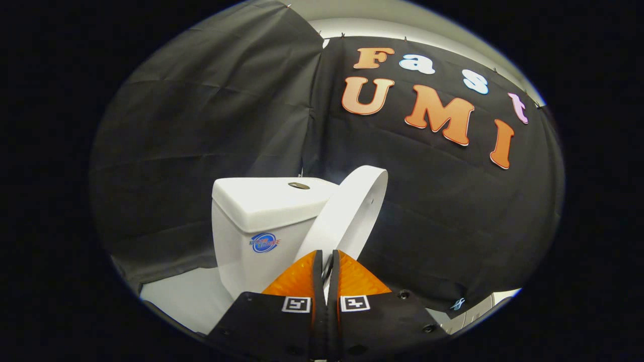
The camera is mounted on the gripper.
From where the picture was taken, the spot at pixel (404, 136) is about 79.3 cm away.
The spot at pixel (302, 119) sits 105.9 cm from the camera.
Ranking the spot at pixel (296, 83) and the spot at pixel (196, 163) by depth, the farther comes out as the spot at pixel (296, 83).
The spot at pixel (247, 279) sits 19.6 cm from the camera.
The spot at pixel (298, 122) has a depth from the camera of 104.8 cm.
